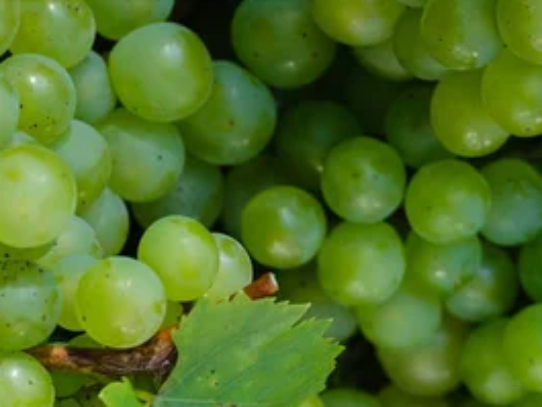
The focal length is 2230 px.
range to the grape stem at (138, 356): 31 centimeters
